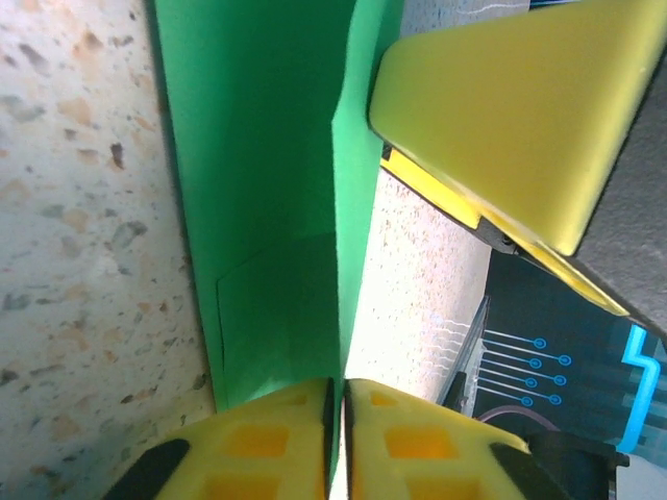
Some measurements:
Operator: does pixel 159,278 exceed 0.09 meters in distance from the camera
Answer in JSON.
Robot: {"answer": false}
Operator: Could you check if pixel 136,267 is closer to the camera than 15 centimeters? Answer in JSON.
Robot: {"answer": true}
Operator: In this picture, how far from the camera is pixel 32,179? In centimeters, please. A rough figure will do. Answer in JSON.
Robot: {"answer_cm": 5}
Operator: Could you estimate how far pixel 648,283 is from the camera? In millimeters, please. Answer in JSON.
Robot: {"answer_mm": 60}
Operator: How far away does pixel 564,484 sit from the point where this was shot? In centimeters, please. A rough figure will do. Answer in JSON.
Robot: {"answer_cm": 32}
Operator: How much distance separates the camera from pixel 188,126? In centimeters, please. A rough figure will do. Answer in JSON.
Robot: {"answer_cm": 7}
